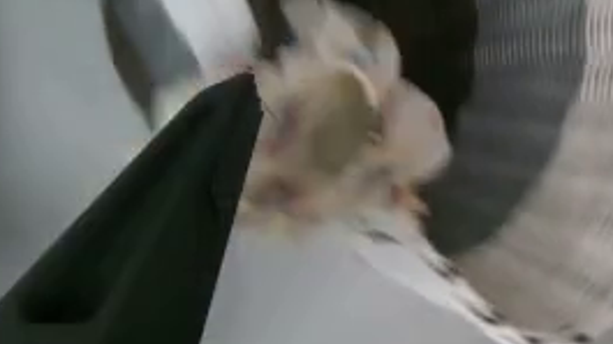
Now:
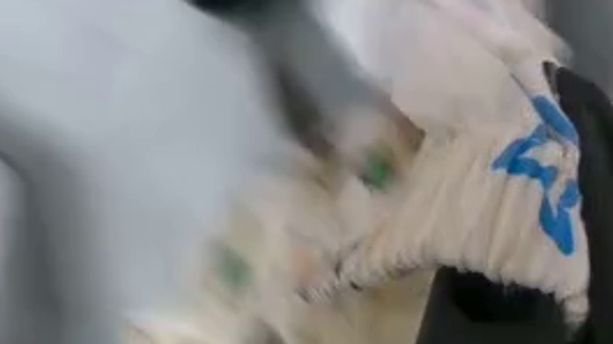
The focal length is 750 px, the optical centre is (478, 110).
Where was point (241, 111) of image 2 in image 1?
[64, 86]
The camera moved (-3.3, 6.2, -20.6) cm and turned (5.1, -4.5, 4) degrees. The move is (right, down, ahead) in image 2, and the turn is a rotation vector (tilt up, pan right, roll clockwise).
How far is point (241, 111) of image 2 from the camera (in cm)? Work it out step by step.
In image 1: (64, 86)
Lens distortion: small
Without the rotation = (64, 86) rotated by (-5.1, 4.5, -4) degrees = (138, 178)
Disparity in x = 138 − 241 = -103 px
Pixels from centre = 138 − 478 = -340 px
Depth = (focal length × move right − pixels from centre × move ahead) ÷ disparity = (750 × (-3.3) − (-340) × (-20.6)) ÷ (-103) = (-2475 − 7004) ÷ (-103) = -9479 ÷ (-103) = 92.0 cm
